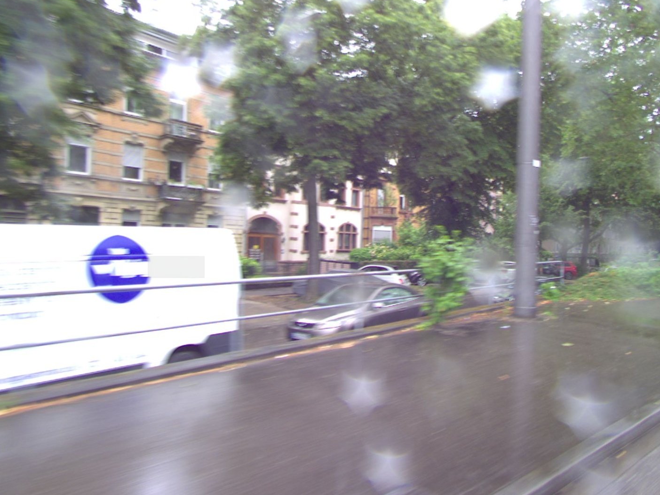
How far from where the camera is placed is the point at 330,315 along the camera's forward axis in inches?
381

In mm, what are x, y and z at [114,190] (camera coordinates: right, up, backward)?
(-11448, 2935, -25247)

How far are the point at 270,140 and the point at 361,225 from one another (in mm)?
20175

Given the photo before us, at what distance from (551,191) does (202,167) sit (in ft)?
80.7

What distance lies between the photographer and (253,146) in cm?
1742

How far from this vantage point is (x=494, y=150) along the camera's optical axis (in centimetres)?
2047

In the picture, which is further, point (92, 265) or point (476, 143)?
point (476, 143)

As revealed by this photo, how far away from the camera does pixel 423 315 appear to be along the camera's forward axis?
7.86 meters

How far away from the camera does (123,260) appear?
6412mm

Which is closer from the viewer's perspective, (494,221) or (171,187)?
(494,221)

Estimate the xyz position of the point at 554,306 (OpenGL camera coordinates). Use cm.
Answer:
(472, -119, -965)

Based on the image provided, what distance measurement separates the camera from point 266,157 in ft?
68.6

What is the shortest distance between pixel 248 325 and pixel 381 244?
2452 cm

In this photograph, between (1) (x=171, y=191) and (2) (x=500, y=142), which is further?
(1) (x=171, y=191)

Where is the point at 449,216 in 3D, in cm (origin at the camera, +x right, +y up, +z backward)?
(629, 155, -2427)

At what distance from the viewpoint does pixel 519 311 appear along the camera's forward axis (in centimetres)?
848

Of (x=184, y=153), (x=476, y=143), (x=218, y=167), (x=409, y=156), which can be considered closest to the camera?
(x=218, y=167)

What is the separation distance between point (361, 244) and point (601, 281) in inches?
1081

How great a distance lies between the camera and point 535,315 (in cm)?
839

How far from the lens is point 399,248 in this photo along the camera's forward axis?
3481 centimetres

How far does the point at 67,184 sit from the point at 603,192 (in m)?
38.6

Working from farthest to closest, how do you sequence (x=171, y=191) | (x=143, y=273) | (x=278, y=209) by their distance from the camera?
1. (x=278, y=209)
2. (x=171, y=191)
3. (x=143, y=273)

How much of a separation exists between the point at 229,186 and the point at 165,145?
10.5 m
